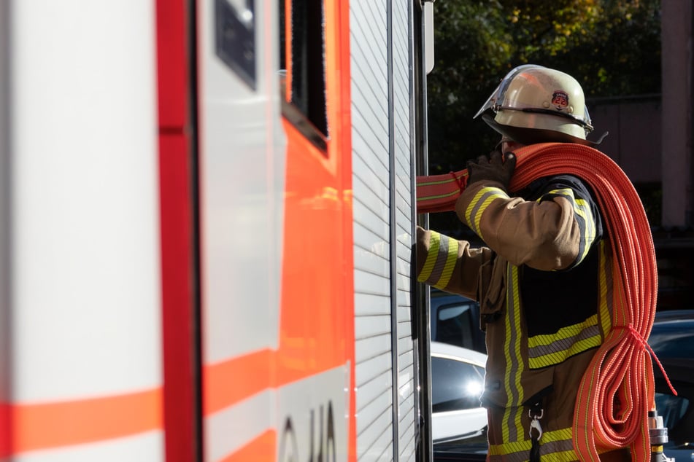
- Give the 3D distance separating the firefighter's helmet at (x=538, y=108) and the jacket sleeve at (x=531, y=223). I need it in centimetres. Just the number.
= 48
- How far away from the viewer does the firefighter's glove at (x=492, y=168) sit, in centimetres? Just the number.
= 364
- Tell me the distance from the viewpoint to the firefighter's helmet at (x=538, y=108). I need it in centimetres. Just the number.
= 376
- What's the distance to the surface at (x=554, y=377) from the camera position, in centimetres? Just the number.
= 356
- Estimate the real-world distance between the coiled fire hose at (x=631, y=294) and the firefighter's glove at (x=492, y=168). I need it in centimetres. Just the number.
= 46
